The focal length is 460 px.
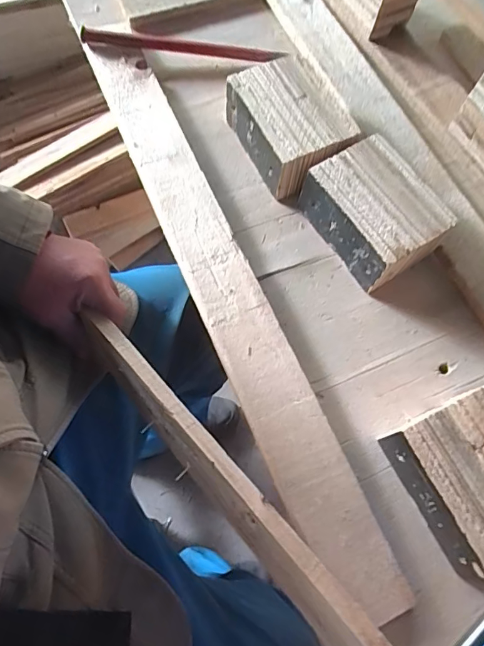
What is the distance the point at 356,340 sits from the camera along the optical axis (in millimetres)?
437

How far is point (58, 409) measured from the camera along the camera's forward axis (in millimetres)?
405

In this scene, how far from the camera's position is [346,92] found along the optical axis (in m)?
0.53

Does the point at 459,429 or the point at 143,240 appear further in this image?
the point at 143,240

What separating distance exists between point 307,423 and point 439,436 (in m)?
0.10

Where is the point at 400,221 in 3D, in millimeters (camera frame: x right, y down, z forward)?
(143, -92, 420)

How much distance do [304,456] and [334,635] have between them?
12.3 cm

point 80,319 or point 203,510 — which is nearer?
point 80,319

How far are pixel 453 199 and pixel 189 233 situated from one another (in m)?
0.28

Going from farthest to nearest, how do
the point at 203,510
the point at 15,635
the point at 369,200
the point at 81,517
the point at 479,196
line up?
the point at 203,510, the point at 479,196, the point at 369,200, the point at 81,517, the point at 15,635

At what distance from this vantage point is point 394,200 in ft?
1.41

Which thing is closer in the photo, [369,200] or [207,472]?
[207,472]

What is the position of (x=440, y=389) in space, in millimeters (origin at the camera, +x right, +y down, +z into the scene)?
(183, 61, 427)

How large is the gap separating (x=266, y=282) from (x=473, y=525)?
26.3 centimetres

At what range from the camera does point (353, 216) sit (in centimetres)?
41.6

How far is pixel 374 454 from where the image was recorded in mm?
399

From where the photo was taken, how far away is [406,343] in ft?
1.45

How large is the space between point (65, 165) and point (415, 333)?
0.95 m

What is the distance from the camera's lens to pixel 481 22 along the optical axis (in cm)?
45.6

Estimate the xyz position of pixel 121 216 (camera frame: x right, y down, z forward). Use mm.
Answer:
(-279, -247, 1075)

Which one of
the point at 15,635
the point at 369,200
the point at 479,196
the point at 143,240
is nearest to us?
the point at 15,635

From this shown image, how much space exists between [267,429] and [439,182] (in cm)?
32.7

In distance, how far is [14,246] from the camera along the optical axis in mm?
397
